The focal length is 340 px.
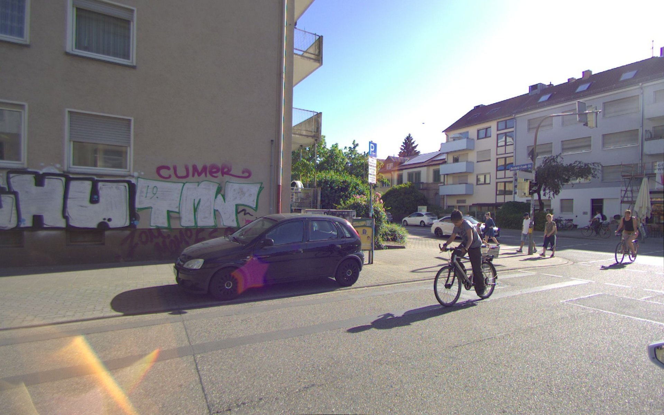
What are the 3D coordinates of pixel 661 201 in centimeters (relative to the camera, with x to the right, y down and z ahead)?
(2980, -72, 3102)

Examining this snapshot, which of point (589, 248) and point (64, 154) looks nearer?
point (64, 154)

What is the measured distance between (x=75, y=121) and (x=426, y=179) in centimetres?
4599

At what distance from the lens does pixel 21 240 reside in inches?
309

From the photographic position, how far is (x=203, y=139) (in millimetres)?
9773

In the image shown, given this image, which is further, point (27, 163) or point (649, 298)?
point (27, 163)

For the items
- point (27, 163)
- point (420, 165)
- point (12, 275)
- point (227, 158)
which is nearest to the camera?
point (12, 275)

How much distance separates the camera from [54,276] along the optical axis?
22.6 ft

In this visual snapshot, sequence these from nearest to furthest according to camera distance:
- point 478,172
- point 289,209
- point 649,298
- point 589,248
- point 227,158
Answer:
point 649,298
point 227,158
point 289,209
point 589,248
point 478,172

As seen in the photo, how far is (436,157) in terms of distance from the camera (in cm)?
4987

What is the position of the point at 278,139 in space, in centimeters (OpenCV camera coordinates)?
(-177, -216, 1087)

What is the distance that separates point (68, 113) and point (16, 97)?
0.96m

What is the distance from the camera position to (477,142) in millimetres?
42643

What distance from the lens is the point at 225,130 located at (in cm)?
1006

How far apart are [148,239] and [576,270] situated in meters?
11.6

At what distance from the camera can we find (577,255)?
1258cm

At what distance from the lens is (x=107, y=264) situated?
27.0ft

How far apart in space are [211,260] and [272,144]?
5.92m

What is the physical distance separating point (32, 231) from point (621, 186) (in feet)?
128

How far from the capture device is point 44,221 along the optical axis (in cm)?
801

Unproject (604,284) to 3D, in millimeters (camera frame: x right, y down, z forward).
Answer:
(5827, 1548, 7358)

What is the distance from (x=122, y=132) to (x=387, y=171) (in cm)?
5121

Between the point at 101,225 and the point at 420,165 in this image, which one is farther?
the point at 420,165
